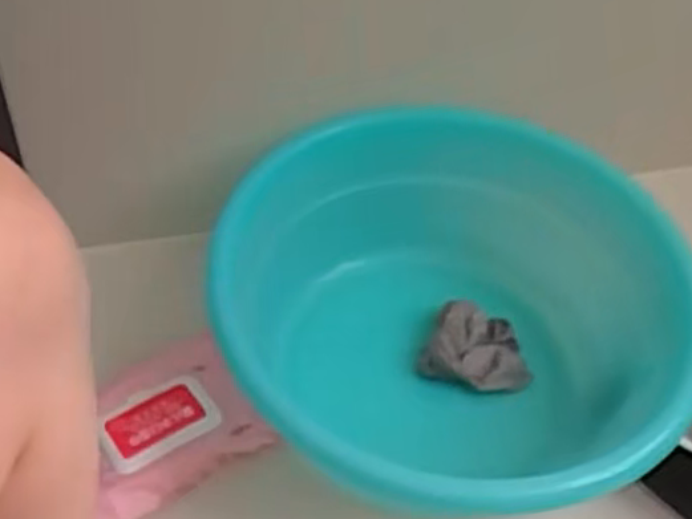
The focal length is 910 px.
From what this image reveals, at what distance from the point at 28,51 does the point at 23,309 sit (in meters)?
0.58

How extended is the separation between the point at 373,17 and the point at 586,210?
244 mm

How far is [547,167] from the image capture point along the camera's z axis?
31.45 inches

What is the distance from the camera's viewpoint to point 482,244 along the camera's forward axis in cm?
84.9

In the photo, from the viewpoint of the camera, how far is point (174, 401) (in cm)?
73.7

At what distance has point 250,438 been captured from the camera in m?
0.75

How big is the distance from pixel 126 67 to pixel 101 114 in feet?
0.36

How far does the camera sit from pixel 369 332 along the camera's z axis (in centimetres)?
81.1

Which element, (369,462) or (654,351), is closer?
(369,462)

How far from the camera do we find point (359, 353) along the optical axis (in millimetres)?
801

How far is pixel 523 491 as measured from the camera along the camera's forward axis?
0.59m

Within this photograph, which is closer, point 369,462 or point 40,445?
point 40,445

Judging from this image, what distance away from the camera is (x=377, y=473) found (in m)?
0.59

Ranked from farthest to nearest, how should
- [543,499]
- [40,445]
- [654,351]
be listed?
1. [654,351]
2. [543,499]
3. [40,445]

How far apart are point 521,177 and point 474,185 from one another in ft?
0.14

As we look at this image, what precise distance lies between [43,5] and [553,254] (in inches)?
18.94

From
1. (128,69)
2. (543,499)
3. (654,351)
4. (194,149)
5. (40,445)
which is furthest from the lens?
(194,149)

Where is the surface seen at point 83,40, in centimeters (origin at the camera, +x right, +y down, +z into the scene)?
(-22.9, -19.1, 77.6)

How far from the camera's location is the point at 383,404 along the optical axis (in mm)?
788

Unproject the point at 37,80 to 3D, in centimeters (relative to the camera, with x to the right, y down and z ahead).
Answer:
(-29.9, -17.4, 86.1)

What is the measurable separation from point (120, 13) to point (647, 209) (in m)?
0.45

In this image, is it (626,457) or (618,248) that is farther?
(618,248)

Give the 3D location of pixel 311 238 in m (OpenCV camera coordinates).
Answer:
(-0.032, -0.020, 0.838)
